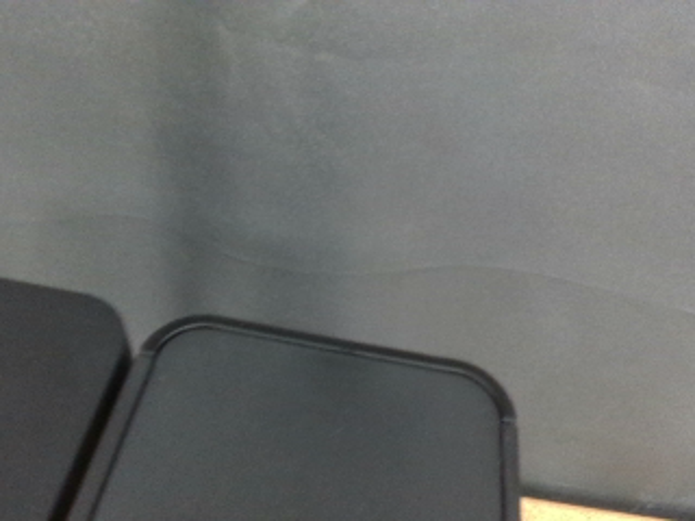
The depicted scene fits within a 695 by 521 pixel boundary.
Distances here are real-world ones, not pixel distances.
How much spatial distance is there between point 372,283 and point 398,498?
21.1 cm

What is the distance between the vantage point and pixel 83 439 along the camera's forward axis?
0.18 m

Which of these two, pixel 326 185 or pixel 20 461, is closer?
pixel 20 461

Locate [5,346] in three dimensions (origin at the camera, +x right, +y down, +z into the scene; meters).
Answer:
(-0.106, 0.026, 0.201)

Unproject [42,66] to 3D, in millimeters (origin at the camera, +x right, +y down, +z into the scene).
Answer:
(-154, -94, 326)

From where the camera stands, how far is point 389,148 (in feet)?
1.08

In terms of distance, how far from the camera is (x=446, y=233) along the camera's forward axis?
0.37 metres

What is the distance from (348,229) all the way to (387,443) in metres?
0.18

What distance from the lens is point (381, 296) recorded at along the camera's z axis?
0.40 metres

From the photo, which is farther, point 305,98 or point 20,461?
point 305,98

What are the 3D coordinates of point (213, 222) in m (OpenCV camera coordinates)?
(-0.080, -0.021, 0.369)

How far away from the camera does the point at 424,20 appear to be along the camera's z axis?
28.7cm

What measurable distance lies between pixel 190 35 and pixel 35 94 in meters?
0.10

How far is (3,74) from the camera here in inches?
13.01

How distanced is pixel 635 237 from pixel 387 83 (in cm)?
17.0

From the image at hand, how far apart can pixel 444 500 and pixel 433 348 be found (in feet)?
0.80

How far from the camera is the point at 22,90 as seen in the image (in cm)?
33.5

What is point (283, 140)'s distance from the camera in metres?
0.33

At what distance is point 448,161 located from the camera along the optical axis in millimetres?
338

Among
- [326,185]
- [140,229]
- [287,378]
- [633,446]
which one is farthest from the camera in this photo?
[633,446]

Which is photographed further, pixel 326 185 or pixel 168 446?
pixel 326 185

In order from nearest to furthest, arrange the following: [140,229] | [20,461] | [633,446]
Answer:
[20,461] → [140,229] → [633,446]

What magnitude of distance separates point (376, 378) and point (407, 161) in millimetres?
153
